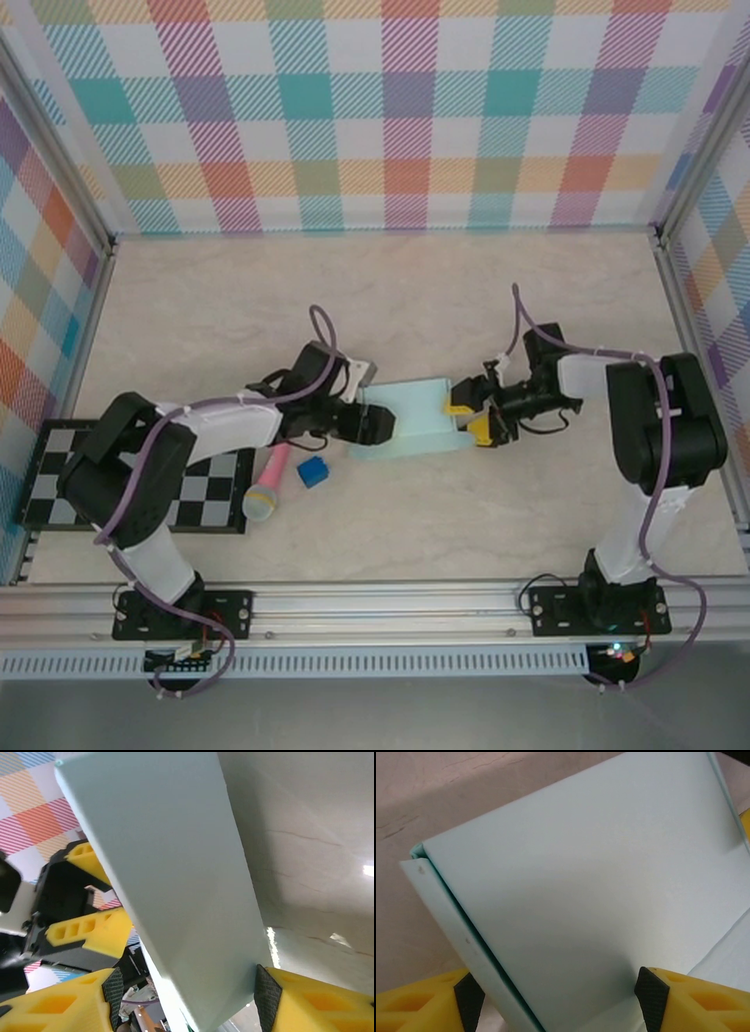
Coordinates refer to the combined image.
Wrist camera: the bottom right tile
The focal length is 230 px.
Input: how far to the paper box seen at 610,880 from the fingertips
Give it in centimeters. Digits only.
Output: 4.5
